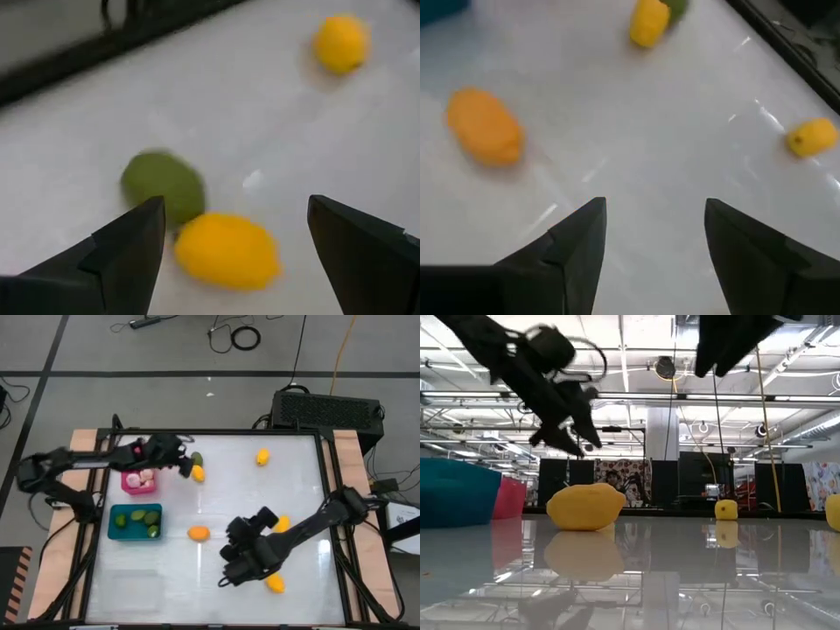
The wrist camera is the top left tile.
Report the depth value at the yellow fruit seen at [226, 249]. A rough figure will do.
Roughly 0.18 m from the viewpoint.

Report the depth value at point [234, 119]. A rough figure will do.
Roughly 0.28 m from the viewpoint.

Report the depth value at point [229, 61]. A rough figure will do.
Roughly 0.31 m from the viewpoint.

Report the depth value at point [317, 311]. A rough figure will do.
Roughly 0.22 m from the viewpoint.

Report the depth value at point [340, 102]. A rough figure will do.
Roughly 0.33 m from the viewpoint.

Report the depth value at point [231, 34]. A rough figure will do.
Roughly 0.33 m from the viewpoint.

